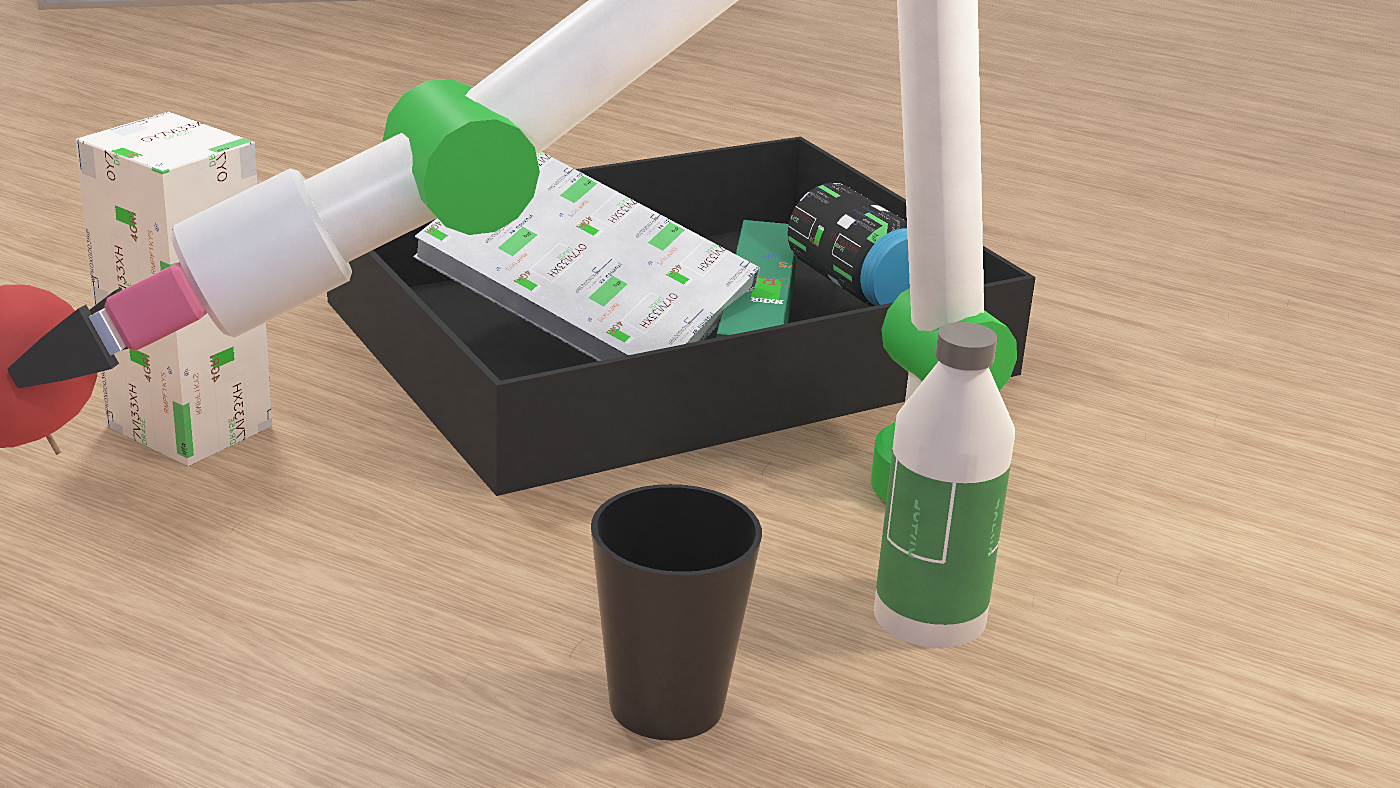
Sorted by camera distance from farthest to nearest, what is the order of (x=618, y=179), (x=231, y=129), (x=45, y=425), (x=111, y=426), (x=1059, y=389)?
(x=231, y=129) > (x=618, y=179) > (x=1059, y=389) > (x=111, y=426) > (x=45, y=425)

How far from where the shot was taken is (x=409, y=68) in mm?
1816

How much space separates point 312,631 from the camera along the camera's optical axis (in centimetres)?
96.9

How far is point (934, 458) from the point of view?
3.071ft

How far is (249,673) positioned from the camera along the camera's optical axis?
36.76 inches

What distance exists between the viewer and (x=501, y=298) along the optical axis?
1.21 m

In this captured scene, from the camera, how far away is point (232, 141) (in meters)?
1.07

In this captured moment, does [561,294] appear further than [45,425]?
Yes

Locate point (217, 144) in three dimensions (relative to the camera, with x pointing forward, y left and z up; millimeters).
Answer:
(1065, 280, 145)

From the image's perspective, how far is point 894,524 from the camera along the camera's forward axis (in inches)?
38.20

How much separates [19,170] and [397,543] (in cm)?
67.2

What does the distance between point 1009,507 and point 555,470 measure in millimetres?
279

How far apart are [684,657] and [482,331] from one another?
47.5cm

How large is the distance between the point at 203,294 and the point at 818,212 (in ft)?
1.85

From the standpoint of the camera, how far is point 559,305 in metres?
1.20

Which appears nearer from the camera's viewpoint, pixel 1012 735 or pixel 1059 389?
pixel 1012 735

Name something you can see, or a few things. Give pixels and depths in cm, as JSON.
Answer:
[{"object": "book", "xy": [594, 268], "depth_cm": 122.6}, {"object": "box", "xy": [130, 242], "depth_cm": 106.5}]

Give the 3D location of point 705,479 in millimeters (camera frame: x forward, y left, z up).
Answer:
(1132, -3, -53)
